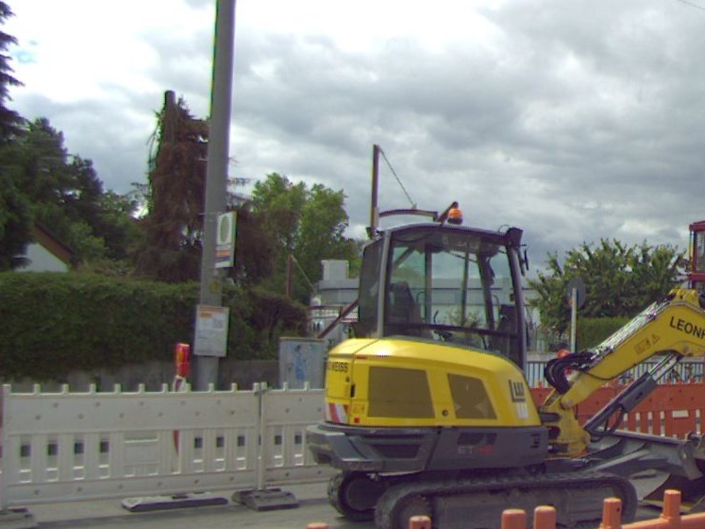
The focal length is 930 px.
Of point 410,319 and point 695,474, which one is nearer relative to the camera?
point 410,319

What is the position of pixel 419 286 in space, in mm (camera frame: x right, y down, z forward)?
(629, 195, 8693)

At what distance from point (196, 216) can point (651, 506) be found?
13341 millimetres

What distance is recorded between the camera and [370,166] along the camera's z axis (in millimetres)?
19952

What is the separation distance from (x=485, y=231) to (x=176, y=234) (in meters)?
12.3

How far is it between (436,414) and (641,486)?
282 cm

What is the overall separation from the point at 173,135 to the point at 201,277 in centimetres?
451

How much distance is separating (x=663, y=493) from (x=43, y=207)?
192 ft

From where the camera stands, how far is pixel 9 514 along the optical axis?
26.8ft

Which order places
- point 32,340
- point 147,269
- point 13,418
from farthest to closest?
point 147,269, point 32,340, point 13,418

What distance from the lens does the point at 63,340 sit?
16.9m

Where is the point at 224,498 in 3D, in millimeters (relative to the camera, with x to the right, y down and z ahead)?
(-1183, 2151, 9245)

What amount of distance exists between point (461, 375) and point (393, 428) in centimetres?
65

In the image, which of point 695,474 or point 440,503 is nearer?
point 440,503

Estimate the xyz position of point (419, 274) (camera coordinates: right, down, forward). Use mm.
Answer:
(632, 86, 8705)

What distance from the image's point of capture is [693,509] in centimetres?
779

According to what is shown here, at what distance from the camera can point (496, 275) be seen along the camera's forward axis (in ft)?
26.0

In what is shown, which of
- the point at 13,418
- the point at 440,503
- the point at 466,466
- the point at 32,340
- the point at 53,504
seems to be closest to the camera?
the point at 440,503

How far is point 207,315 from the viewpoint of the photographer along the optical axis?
679 inches

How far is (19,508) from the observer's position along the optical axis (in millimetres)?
8725

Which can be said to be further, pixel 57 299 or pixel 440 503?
pixel 57 299

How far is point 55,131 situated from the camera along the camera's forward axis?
84.9m

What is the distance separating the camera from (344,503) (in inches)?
324
